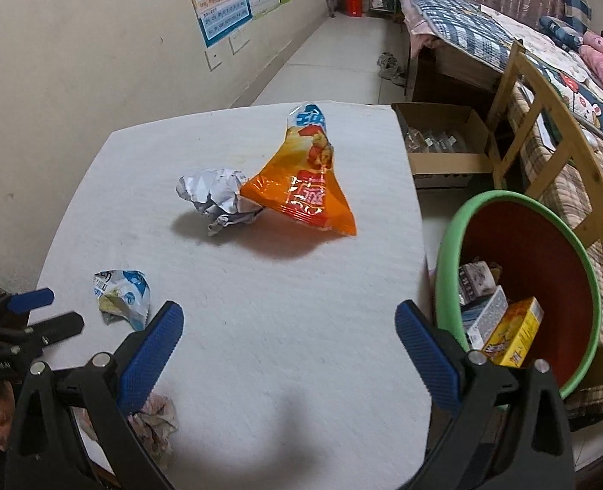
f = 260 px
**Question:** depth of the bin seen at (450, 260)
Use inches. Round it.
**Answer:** 8 inches

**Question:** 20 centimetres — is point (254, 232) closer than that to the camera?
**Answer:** No

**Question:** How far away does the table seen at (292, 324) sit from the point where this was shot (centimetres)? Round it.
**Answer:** 22 centimetres

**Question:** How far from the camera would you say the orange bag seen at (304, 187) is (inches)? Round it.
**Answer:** 9 inches

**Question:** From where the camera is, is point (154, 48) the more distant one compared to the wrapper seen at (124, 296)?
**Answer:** Yes

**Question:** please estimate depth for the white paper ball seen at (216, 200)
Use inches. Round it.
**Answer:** 9 inches

